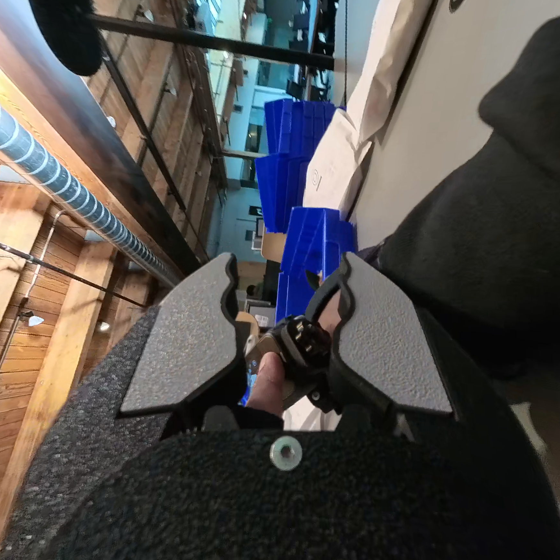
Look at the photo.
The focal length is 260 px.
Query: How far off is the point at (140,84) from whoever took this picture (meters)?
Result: Maybe 4.437 m.
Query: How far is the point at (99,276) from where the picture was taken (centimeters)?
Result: The camera is 350.3 cm from the point at (99,276).
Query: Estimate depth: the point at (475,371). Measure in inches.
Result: I'd estimate 2.6 in.
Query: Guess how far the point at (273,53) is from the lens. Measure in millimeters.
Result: About 1155 mm.
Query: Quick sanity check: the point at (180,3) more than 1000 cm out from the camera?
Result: No
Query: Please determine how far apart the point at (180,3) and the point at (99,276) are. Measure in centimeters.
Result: Just about 518.5 cm.
